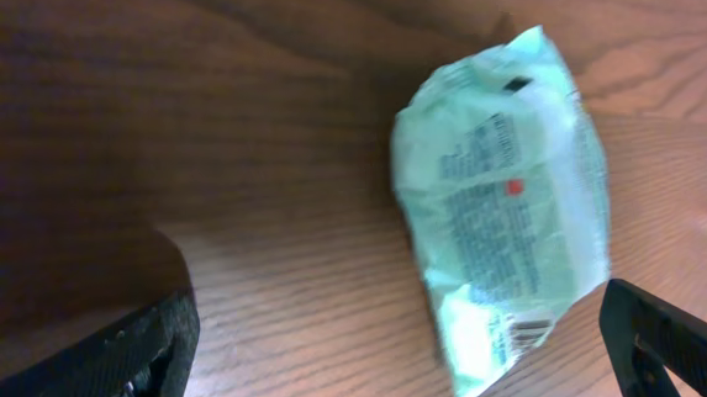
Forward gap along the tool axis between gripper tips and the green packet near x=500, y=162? About 33 mm
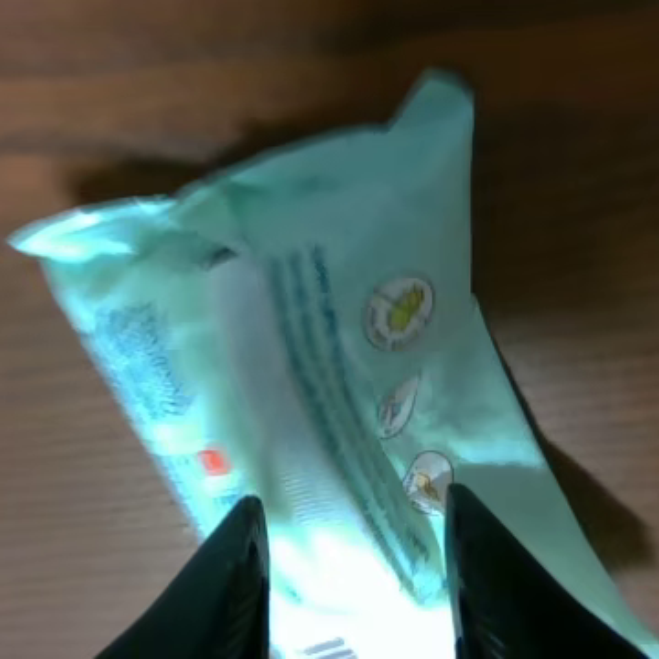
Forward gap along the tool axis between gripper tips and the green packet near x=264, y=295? About 27 mm
